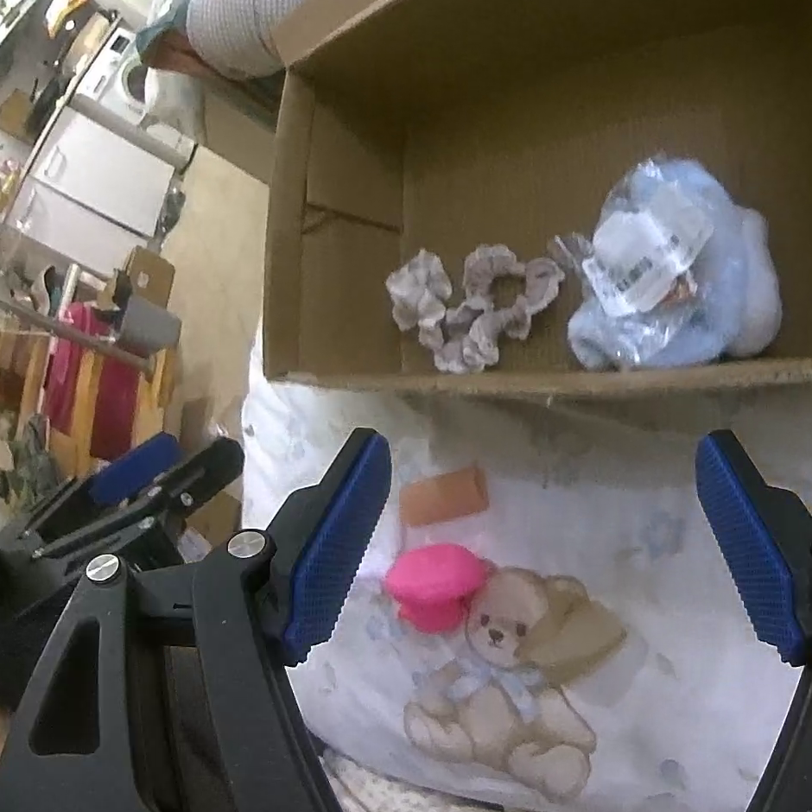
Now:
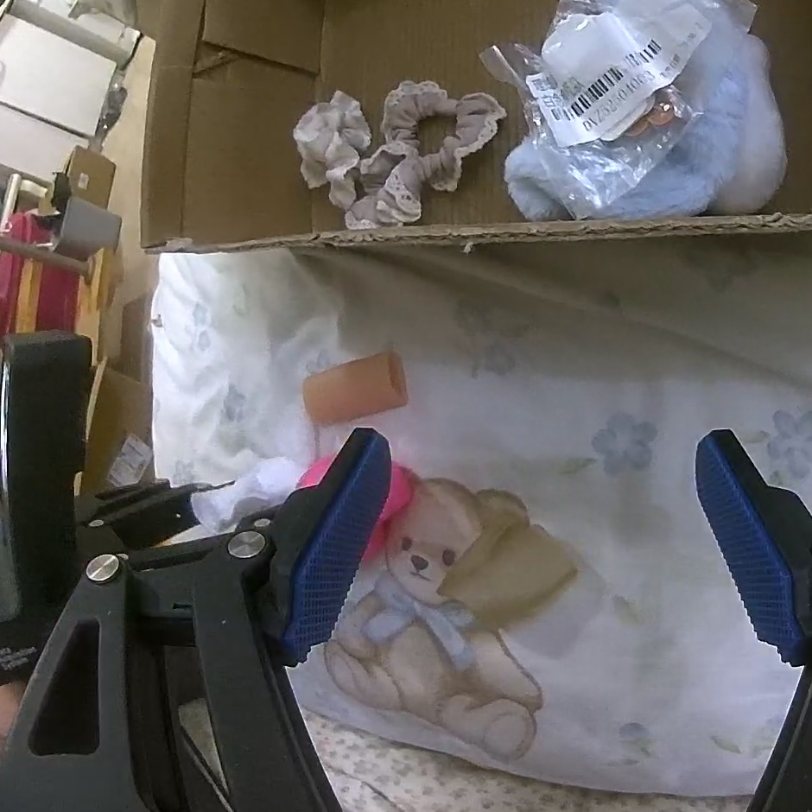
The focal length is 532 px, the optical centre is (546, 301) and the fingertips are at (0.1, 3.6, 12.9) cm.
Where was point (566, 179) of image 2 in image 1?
[614, 341]
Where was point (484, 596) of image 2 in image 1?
[550, 659]
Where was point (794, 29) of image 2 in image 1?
[789, 195]
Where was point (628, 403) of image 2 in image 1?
[665, 504]
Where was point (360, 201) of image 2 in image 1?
[447, 345]
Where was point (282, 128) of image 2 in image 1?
[375, 278]
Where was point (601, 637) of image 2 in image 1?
[646, 688]
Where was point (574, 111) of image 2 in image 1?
[619, 289]
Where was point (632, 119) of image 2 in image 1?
[661, 297]
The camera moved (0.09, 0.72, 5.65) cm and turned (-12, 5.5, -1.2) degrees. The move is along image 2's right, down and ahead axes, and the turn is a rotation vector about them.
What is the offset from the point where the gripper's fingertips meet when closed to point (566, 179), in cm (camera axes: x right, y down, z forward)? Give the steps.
In image 1: (614, 341)
Lens distortion: small
Without the rotation = (614, 341) rotated by (12, -5.5, 1.2) degrees = (563, 230)
Disparity in y = 230 - 179 = 51 px
Pixels from centre = 230 - 301 = -71 px
Depth = (focal length * move down - pixels from centre * move ahead) / disparity = (532 * 0.72 - (-71) * 5.65) / 51 = (383.04 - (-401.15)) / 51 = 784.19 / 51 = 15.4 cm
Right of the camera = (x - centre x) * depth / focal length = (566 - 546) * 15.4 / 532 = 0.6 cm
Down from the camera = (y - centre y) * depth / focal length = (179 - 301) * 15.4 / 532 = -3.5 cm
Offset = (right, down, depth) - fingertips = (0.6, -3.5, 15.4) - (0.1, 3.6, 12.9) = (0.5, -7.1, 2.5) cm
Would closing now pinch that exact spot? no
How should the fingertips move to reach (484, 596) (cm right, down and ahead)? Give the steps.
In image 1: (550, 659)
Lens distortion: too large to triangulate
Depth by eye ~ 17.4 cm
Right of the camera ~ -2.3 cm
Down from the camera ~ 10.9 cm
Offset = (right, down, depth) - fingertips = (-2.3, 10.9, 17.4) - (0.1, 3.6, 12.9) = (-2.4, 7.3, 4.5) cm
Would closing now pinch that exact spot? no
